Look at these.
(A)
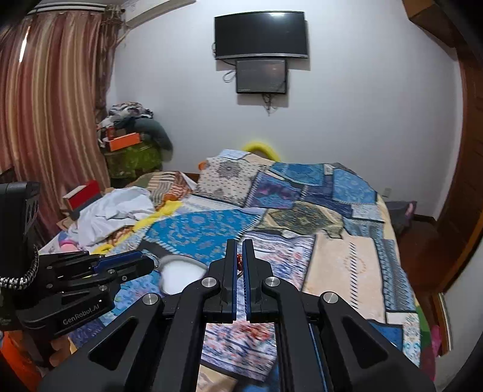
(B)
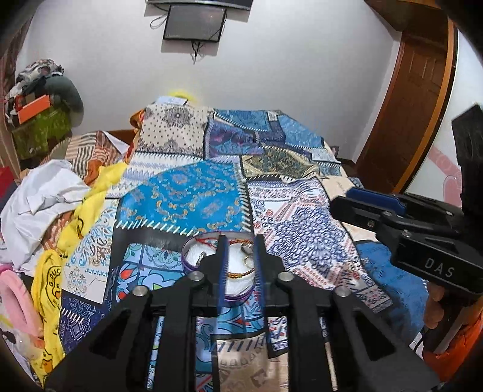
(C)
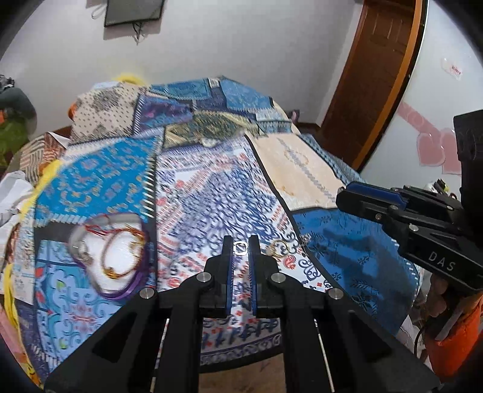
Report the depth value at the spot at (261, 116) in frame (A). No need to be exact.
Approximately 141 cm.
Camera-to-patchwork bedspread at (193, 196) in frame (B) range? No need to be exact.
The camera is 32 cm from the patchwork bedspread at (193, 196) in frame (B).
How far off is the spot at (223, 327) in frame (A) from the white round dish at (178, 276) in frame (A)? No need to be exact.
Best guess: 14 cm.
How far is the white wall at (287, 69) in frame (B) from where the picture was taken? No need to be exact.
It's 126 cm away.
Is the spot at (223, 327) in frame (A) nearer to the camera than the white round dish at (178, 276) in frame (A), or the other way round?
Pretty sure it's the spot at (223, 327) in frame (A).
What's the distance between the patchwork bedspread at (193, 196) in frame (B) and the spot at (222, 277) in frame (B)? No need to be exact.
Somewhere around 25 cm.
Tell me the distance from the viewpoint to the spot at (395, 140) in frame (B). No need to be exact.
Roughly 138 cm from the viewpoint.
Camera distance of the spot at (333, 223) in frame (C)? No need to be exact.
I'd estimate 21 cm.
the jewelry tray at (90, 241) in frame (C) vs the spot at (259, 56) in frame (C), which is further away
The spot at (259, 56) in frame (C) sits farther back.
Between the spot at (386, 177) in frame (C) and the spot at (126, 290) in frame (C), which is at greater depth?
The farther one is the spot at (386, 177) in frame (C).
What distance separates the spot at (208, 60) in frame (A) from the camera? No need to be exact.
That's 127 cm.
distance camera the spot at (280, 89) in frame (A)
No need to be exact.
I'd estimate 119 cm.
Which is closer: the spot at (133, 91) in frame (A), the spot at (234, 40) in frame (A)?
The spot at (234, 40) in frame (A) is closer.
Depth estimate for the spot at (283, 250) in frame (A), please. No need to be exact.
It's about 36 cm away.
